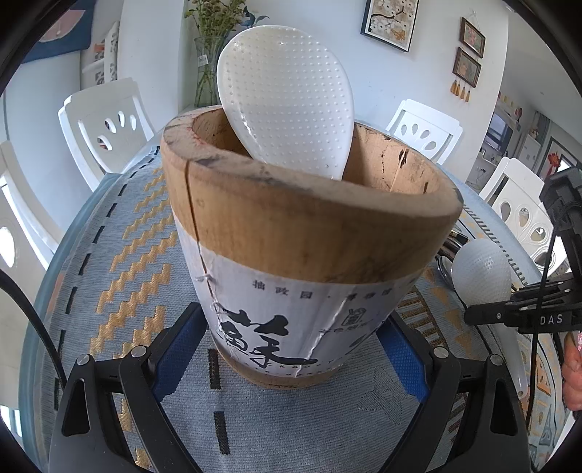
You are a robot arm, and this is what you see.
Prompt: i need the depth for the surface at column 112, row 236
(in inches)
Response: Around 6.5 inches.

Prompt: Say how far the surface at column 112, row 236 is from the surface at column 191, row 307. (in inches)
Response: The distance is about 5.6 inches.

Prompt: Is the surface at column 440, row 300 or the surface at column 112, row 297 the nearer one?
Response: It's the surface at column 112, row 297.

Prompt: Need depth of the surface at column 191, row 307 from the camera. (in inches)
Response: 3.9 inches or so.

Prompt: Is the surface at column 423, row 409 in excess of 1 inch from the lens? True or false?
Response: True.

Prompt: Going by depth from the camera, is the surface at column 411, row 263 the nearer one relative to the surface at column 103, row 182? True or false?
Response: True.

